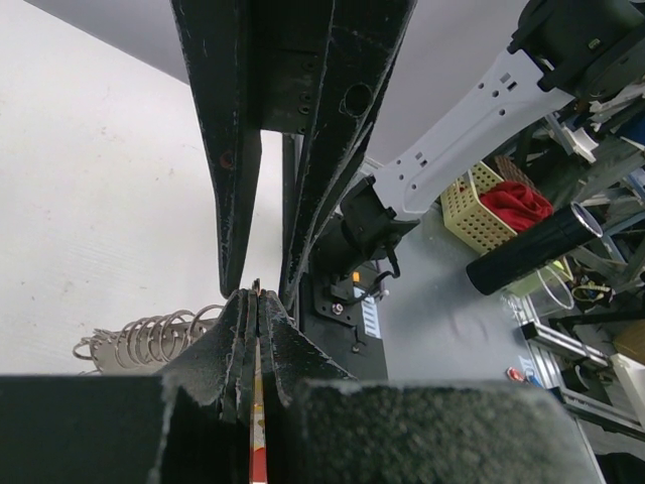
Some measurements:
Question: Depth-wise, the yellow basket at [472, 222] or the black cylinder at [569, 227]: which comes first?
Answer: black cylinder

Question: I'd like to know the width of the black cylinder at [569, 227]. Answer in millimetres.
Answer: 63

Question: How much distance lies between the black cylinder at [569, 227] and the yellow basket at [472, 222], point to point (millimetres)?
Answer: 178

